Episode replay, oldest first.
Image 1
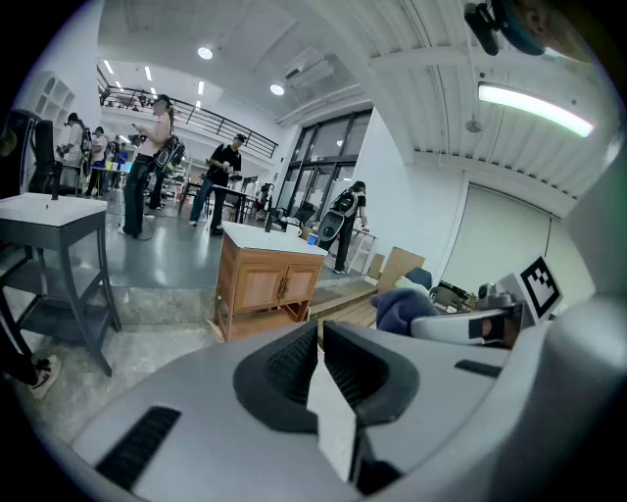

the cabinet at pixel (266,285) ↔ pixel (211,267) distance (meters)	0.79
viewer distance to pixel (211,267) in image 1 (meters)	1.17
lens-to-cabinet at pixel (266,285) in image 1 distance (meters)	0.76
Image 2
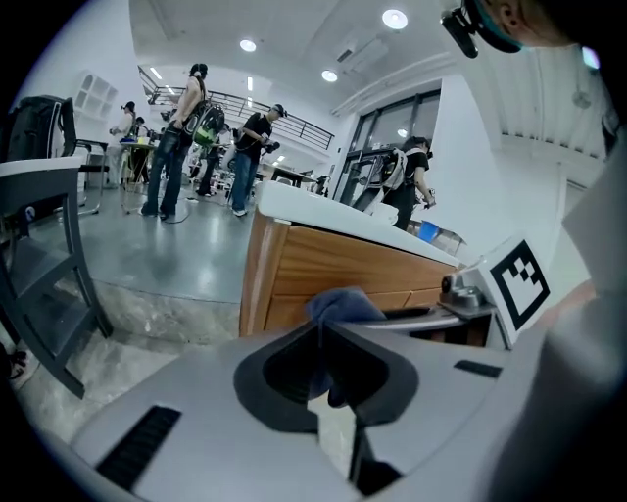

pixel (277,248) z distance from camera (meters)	0.12
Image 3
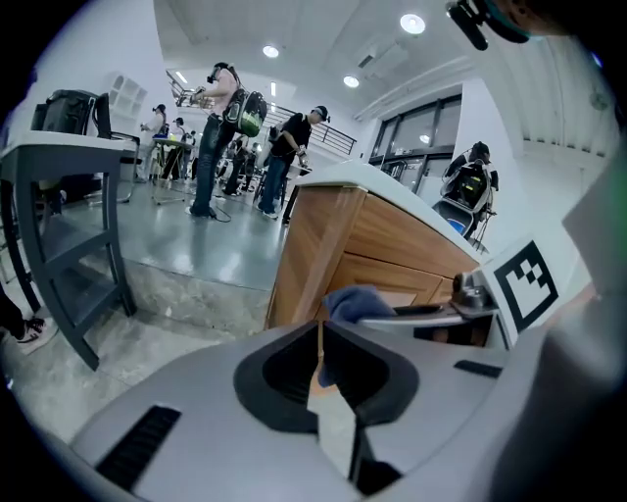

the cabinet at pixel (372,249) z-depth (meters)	0.18
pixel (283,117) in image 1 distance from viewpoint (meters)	4.75
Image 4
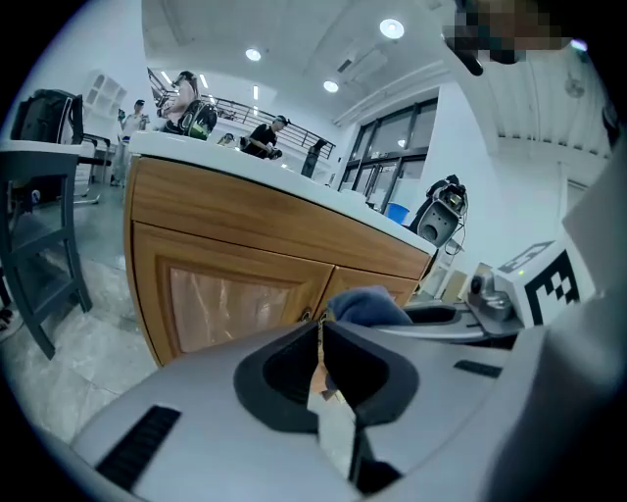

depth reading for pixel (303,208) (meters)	0.17
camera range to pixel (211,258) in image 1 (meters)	1.32
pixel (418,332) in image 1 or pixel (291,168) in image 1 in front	pixel (418,332) in image 1
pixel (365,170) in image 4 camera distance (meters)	4.05
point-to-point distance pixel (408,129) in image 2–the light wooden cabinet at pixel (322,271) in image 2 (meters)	4.59
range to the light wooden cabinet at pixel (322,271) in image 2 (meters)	0.15
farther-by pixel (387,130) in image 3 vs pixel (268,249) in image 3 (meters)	2.88
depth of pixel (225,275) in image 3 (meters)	0.61
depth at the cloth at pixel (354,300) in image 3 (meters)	0.15
